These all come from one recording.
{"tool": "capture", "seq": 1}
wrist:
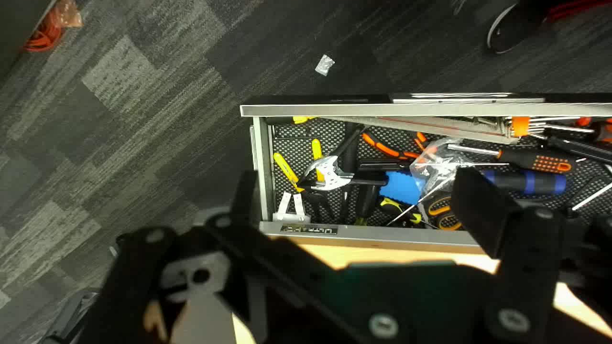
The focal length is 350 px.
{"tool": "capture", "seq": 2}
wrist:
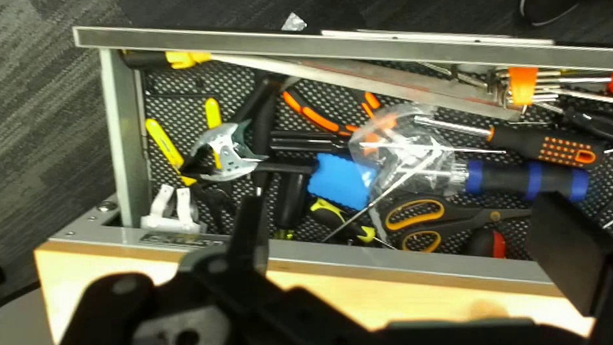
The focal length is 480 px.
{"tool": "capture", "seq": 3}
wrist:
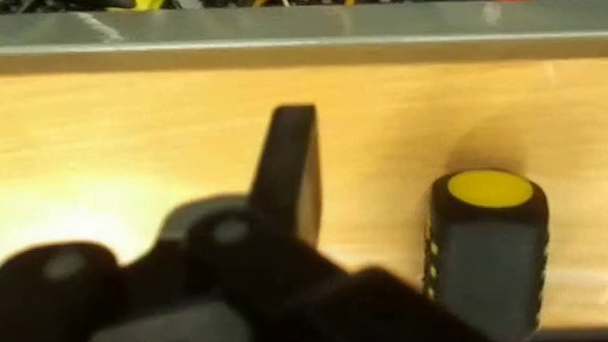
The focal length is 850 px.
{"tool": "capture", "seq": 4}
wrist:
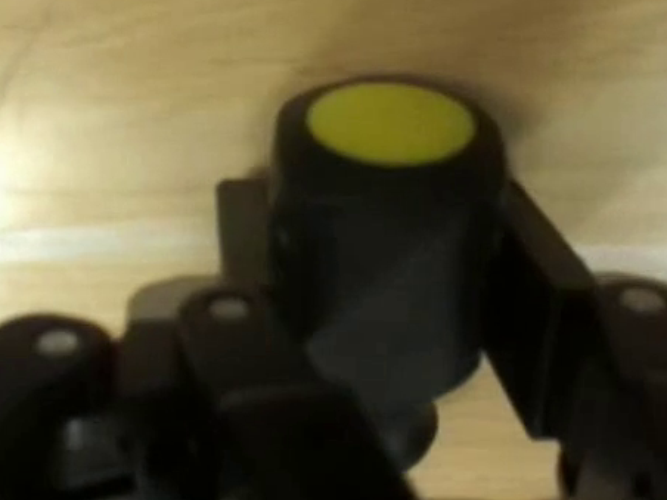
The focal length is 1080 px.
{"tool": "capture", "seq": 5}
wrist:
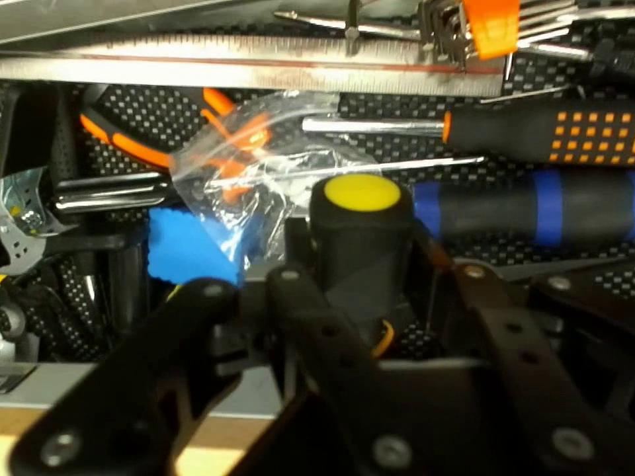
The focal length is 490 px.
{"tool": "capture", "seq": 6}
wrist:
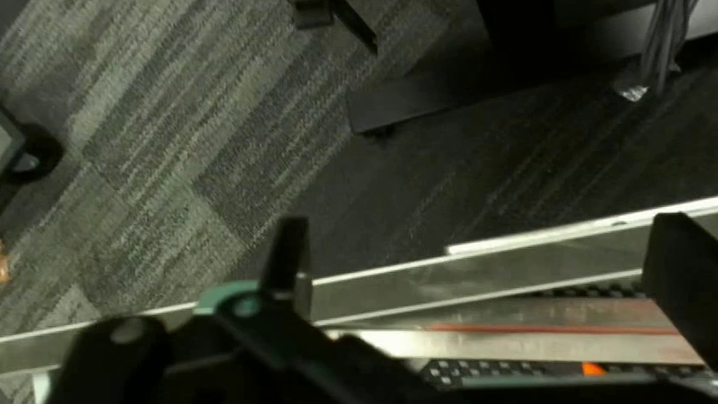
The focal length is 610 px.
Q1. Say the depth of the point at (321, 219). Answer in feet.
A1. 3.8 feet

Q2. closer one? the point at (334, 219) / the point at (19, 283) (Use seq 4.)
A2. the point at (334, 219)

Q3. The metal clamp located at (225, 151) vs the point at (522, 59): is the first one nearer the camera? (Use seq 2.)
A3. no

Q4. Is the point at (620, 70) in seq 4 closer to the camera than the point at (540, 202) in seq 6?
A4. yes

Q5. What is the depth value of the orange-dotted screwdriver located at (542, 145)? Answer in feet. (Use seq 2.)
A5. 1.7 feet

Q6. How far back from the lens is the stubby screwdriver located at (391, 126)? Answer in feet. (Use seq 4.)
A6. 0.5 feet

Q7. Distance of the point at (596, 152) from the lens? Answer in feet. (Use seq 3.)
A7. 0.8 feet

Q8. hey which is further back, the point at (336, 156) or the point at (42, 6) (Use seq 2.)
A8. the point at (42, 6)

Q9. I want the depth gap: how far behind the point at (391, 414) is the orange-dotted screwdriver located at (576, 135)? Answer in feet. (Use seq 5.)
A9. 0.6 feet

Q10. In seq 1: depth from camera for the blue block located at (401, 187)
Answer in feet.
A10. 2.0 feet

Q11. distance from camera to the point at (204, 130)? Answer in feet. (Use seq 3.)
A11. 0.8 feet

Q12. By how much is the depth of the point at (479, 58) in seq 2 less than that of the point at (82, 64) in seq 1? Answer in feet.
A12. 3.2 feet

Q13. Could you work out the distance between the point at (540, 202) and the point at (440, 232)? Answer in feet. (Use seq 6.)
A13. 0.6 feet

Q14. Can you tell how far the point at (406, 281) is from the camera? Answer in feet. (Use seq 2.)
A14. 1.6 feet

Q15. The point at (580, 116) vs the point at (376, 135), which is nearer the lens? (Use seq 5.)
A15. the point at (580, 116)

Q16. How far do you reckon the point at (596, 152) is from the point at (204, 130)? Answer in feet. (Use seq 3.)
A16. 0.4 feet

